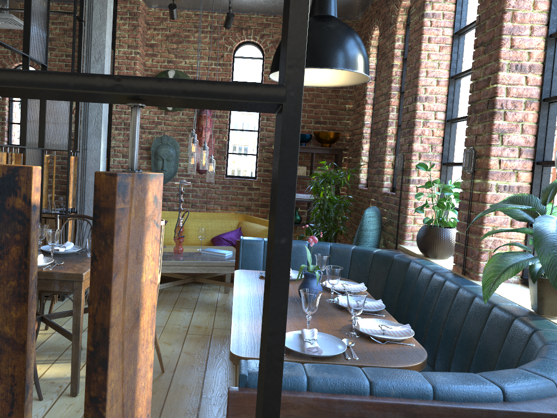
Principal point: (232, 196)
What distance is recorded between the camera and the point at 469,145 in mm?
2880

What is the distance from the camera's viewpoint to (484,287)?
79.1 inches

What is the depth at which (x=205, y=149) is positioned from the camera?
4.57 metres

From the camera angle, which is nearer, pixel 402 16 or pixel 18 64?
pixel 402 16

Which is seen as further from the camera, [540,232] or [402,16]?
[402,16]

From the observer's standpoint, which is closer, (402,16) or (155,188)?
(155,188)

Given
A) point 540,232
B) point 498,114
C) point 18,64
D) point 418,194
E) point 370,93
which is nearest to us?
point 540,232

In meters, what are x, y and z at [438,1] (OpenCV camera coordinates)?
(1.61, -1.53, 3.77)

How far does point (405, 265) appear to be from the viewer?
326cm

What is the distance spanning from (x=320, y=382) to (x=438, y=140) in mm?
3061

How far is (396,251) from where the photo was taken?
3785mm

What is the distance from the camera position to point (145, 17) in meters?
6.01

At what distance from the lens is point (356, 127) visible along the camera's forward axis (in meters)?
5.77

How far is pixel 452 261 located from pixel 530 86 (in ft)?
4.08

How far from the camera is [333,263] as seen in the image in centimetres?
364

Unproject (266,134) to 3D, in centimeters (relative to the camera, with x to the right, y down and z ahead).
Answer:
(43, -80, 618)

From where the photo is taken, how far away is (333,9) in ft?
7.98

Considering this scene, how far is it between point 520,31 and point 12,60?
5724 millimetres

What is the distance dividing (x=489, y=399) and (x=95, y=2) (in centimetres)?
458

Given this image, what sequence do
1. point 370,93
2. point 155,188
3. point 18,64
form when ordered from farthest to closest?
point 18,64, point 370,93, point 155,188

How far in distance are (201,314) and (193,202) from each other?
2102 mm

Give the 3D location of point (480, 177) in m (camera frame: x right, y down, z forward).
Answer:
(1.40, -0.11, 2.72)

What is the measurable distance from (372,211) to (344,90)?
2590mm
